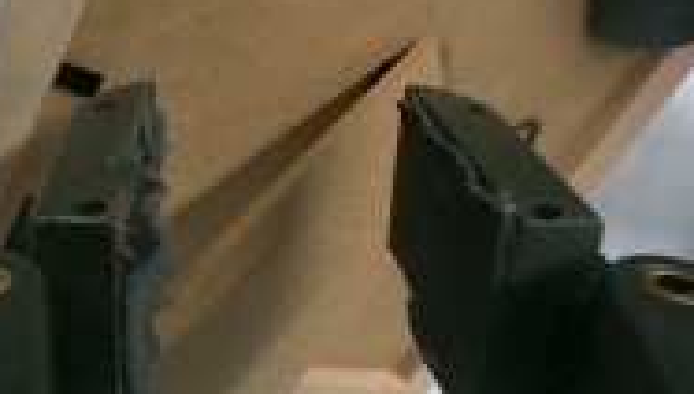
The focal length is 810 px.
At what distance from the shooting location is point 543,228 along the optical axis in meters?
0.074

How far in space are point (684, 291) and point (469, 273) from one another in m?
0.018

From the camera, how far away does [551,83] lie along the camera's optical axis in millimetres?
155

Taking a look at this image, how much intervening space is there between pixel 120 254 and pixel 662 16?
0.102 meters

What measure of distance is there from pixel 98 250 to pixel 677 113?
0.297m

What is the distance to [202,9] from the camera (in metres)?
0.104

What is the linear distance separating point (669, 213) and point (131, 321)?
253 millimetres

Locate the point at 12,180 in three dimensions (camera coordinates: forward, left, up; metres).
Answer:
(0.107, 0.047, 0.002)

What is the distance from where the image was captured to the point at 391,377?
0.641 ft

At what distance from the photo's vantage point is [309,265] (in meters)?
0.134

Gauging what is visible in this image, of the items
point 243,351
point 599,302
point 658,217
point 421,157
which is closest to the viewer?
point 599,302

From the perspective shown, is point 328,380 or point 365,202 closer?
point 365,202

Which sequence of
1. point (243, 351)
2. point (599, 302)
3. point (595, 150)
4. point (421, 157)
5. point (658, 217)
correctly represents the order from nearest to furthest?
point (599, 302), point (421, 157), point (243, 351), point (595, 150), point (658, 217)

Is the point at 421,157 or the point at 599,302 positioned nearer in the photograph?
the point at 599,302

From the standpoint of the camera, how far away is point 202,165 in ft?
0.417

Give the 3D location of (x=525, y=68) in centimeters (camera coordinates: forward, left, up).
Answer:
(14.9, -3.1, 2.3)

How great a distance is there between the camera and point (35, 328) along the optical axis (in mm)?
60

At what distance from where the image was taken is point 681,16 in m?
0.136

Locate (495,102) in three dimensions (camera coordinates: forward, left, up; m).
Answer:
(0.152, -0.026, 0.017)

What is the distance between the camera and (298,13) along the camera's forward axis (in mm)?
111

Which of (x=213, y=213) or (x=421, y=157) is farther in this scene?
(x=213, y=213)

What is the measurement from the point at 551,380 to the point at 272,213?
0.186ft
